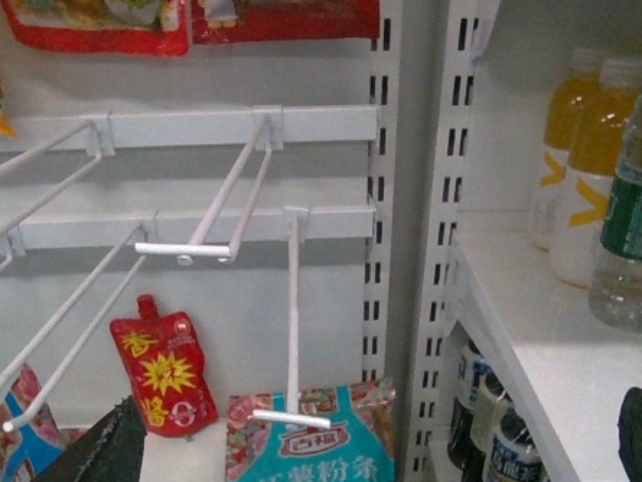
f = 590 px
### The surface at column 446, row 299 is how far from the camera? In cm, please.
~64.1 cm

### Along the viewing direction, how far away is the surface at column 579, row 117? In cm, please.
~46.9 cm

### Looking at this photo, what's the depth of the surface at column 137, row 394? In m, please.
~0.653 m

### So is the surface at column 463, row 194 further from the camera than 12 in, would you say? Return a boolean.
true

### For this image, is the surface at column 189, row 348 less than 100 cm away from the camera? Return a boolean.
true

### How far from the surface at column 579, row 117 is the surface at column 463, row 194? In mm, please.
~149 mm

